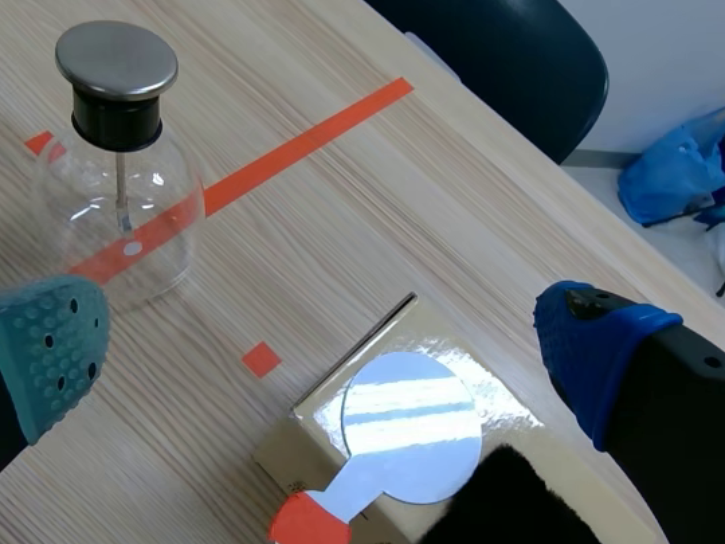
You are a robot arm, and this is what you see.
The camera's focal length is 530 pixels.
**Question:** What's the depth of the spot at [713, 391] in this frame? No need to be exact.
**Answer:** 7 centimetres

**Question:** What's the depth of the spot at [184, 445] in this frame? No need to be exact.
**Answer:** 30 centimetres

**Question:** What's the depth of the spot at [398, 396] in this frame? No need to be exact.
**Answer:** 24 centimetres

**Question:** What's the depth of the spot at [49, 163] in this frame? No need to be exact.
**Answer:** 28 centimetres

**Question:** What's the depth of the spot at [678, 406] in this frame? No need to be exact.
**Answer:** 8 centimetres

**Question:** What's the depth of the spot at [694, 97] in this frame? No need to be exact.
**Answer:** 154 centimetres

